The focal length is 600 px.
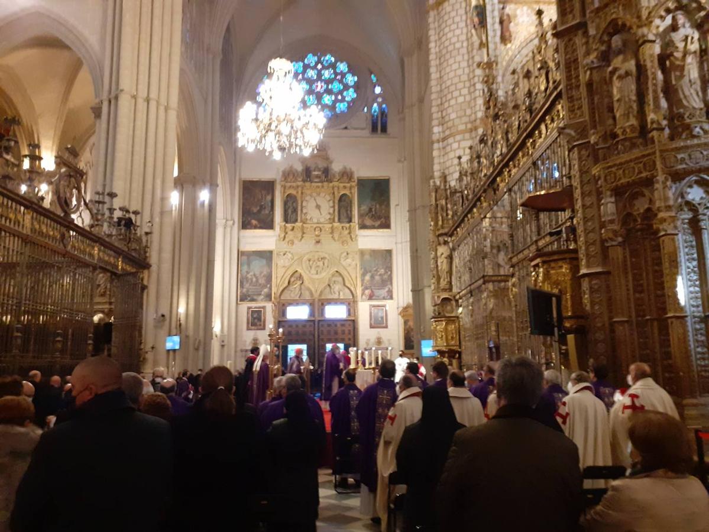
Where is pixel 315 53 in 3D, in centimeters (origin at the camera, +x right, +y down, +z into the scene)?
(-221, -1202, 3394)

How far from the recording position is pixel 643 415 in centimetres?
211

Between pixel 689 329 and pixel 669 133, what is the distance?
2195 millimetres

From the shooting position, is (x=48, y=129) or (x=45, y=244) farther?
(x=48, y=129)

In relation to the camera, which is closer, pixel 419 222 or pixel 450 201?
pixel 450 201

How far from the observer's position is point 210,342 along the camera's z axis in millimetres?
23094

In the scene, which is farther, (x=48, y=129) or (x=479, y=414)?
(x=48, y=129)

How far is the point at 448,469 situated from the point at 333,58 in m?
34.2

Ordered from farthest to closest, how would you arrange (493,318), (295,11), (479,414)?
(295,11), (493,318), (479,414)

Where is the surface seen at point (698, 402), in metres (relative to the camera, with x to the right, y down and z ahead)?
(3.49, 1.38, 6.08)

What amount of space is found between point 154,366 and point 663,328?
38.0ft

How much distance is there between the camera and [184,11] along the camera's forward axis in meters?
21.2

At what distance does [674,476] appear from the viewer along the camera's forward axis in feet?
6.58

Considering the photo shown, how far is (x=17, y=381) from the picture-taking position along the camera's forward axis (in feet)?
12.2

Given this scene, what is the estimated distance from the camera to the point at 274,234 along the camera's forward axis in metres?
32.1

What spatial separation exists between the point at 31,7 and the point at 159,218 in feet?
23.6

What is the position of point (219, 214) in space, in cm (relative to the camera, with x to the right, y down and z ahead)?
(-711, -272, 3152)

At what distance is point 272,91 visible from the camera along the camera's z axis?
17.0 m

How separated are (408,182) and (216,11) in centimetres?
1053

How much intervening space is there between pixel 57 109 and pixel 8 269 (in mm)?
17387

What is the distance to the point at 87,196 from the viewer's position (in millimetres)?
24984

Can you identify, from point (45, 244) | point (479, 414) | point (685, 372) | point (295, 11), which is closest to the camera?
point (479, 414)

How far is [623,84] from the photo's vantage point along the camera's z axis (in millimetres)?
6910
